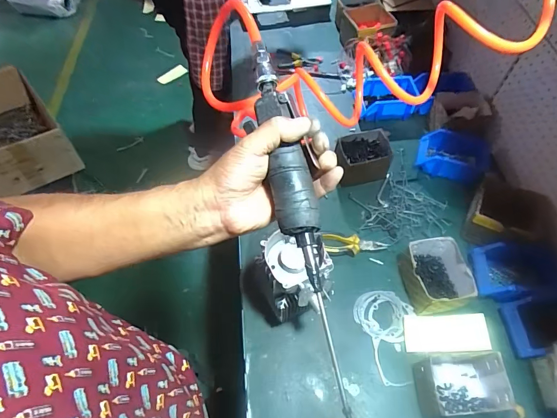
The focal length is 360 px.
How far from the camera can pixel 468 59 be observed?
1179mm

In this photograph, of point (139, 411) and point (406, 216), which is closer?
point (139, 411)

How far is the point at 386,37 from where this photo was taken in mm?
1250

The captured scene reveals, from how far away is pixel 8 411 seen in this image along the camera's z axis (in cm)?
19.2

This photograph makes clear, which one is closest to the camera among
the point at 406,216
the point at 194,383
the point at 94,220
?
the point at 94,220

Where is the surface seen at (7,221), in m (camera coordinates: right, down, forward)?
(-0.238, 0.012, 0.333)

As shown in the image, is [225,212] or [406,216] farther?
[406,216]

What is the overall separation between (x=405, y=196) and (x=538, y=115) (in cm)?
37.0

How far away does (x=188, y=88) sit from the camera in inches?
83.46

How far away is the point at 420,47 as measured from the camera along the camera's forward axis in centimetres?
124.6

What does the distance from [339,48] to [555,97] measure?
2.369ft

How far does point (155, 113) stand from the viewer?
215.7cm

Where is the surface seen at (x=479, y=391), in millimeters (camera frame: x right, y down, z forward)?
(413, 375, 693)

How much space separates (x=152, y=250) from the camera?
36.2 cm

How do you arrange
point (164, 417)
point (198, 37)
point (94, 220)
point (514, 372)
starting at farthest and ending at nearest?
point (198, 37), point (514, 372), point (94, 220), point (164, 417)

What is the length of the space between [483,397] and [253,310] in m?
0.511

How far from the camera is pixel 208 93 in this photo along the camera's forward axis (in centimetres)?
50.2

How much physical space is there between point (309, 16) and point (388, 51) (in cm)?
39.6

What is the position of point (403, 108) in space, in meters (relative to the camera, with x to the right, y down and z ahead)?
(0.386, -0.306, 1.101)

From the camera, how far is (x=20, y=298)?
0.254m

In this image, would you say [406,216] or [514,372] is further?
[406,216]

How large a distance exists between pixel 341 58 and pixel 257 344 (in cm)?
101.9

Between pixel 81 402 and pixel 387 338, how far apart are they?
655 mm
